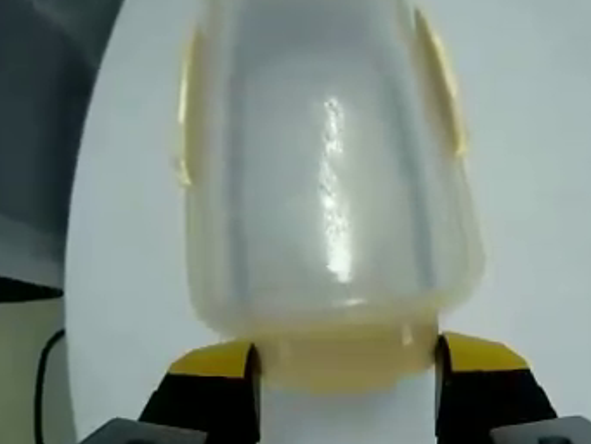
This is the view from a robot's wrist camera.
Between the spot at (545,19) and the spot at (576,222), the one that lies farther from the camera is the spot at (545,19).
The depth of the spot at (562,217) is 18.5 cm.
Measured from the camera, the spot at (553,125) is 20.0 cm away.
Relative to the camera, the spot at (480,304) sits at a depth of 18.2 cm.
In this image, the depth of the spot at (536,302) is roughly 17.7 cm.
The z-distance from the camera to the spot at (330,203) is 17.2 cm.
